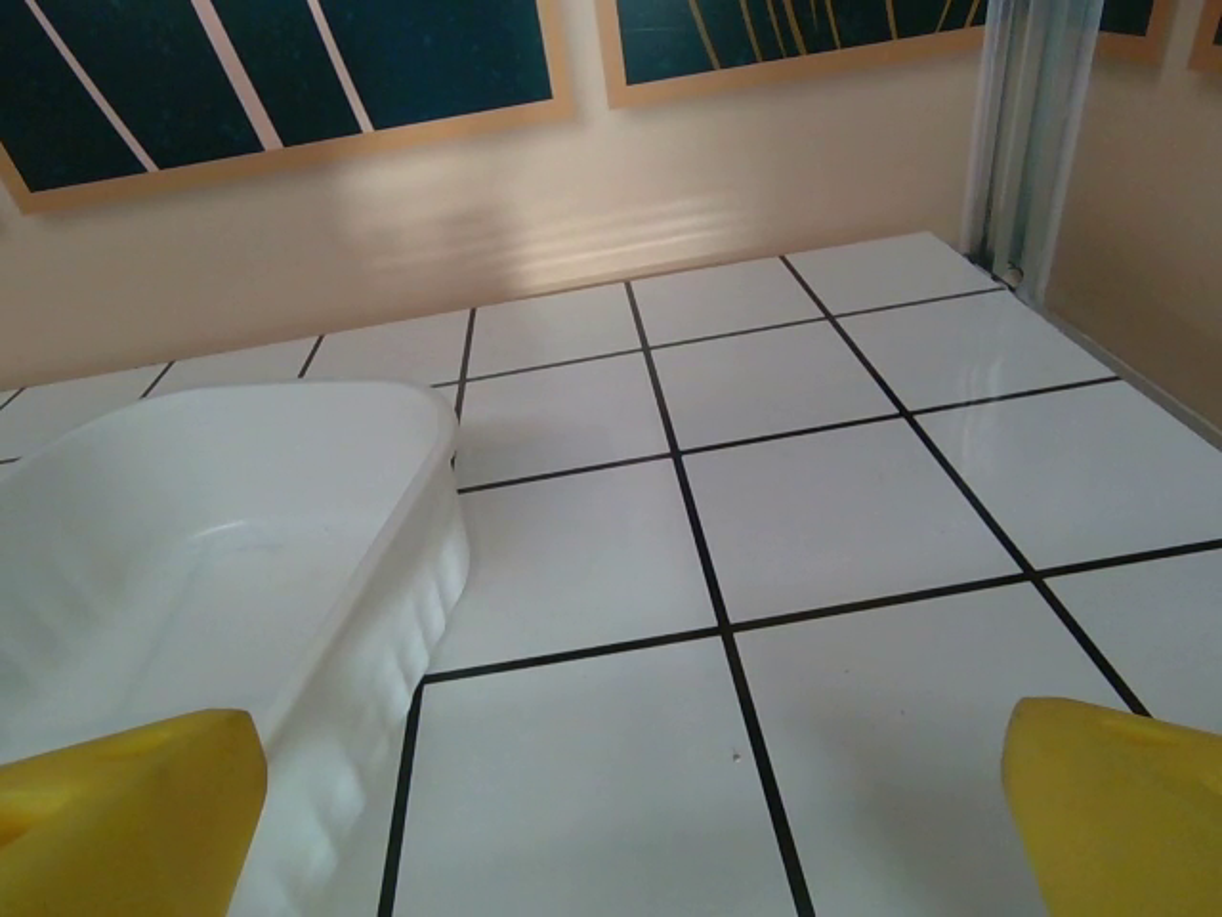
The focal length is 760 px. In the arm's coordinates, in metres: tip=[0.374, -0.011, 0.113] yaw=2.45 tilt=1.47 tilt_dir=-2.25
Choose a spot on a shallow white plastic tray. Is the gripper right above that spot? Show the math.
Shallow white plastic tray: at (252, 545)
Going straight down, the gripper lands: below the picture
Error right in the picture ≈ -0.163 m
Error up in the picture ≈ 0.180 m
Picture right, in the arm's axes = (cos(yaw), sin(yaw)) = (cos(2.45), sin(2.45)) = (-0.770, 0.638)
Picture up, in the arm's axes = (-sin(yaw), cos(yaw)) = (-0.638, -0.770)
Move = error right × picture right + error up × picture up = -0.163 × (-0.770, 0.638) + 0.180 × (-0.638, -0.770) = (0.011, -0.243) m
Target = tip + move = (0.374, -0.011) + (0.011, -0.243) = (0.385, -0.254) m
Distance to move = √(0.011² + (-0.243)²) = 0.243 m
Lined up (within 0.02 m)? 0.243 ≥ 0.02, so no
